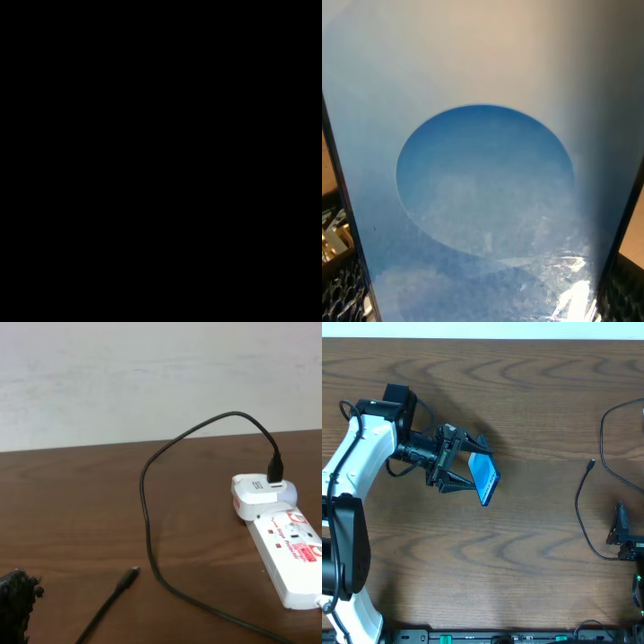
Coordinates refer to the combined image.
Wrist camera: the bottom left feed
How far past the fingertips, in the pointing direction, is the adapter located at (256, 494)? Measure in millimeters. Roughly 231 millimeters
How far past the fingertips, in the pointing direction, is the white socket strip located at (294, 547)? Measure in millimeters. Roughly 179 millimeters
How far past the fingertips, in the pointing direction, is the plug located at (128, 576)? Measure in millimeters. Roughly 168 millimeters
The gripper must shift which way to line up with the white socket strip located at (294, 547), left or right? Right
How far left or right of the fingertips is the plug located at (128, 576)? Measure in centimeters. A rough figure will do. 4 centimeters left
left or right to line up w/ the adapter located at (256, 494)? Right
